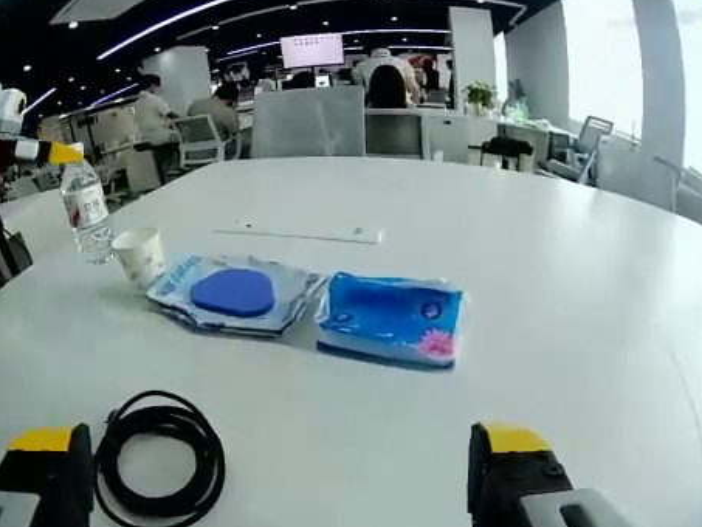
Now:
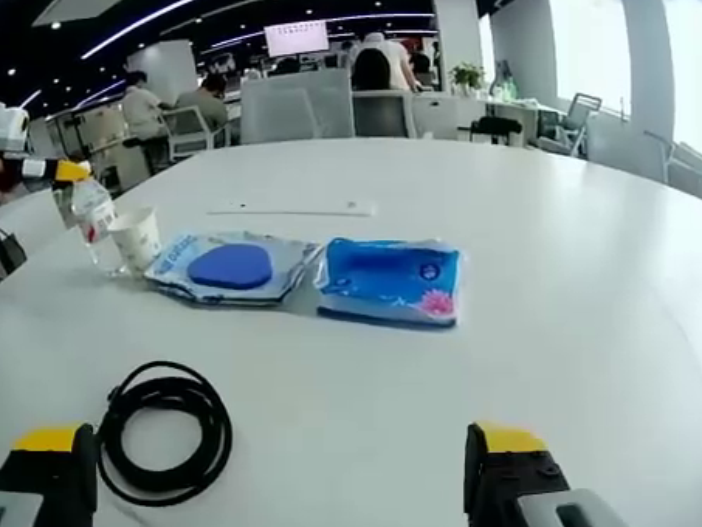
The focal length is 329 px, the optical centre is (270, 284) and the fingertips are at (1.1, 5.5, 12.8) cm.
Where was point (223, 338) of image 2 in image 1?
[223, 368]
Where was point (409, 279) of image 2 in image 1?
[411, 318]
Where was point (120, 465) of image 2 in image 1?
[115, 490]
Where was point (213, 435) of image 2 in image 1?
[206, 467]
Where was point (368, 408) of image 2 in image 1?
[361, 448]
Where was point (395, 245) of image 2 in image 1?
[399, 283]
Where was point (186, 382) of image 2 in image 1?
[182, 411]
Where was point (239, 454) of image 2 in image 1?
[232, 488]
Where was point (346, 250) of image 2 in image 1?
[348, 285]
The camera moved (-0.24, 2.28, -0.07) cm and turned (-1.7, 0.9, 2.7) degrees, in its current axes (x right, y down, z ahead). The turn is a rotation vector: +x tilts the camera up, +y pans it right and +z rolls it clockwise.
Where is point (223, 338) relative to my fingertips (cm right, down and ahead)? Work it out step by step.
Match in image 1: (223, 368)
Lens distortion: too large to triangulate
Estimated depth ~ 32.2 cm
Right of the camera ~ -4.7 cm
Down from the camera ~ 5.4 cm
Offset = (right, down, depth) - fingertips = (-4.7, 5.4, 32.2) - (1.1, 5.5, 12.8) = (-5.8, -0.1, 19.4) cm
Between the fingers? no
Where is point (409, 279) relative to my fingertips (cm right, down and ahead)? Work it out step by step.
Match in image 1: (411, 318)
Lens distortion: too large to triangulate
Estimated depth ~ 30.1 cm
Right of the camera ~ 13.6 cm
Down from the camera ~ -0.5 cm
Offset = (right, down, depth) - fingertips = (13.6, -0.5, 30.1) - (1.1, 5.5, 12.8) = (12.5, -6.0, 17.3) cm
Between the fingers? no
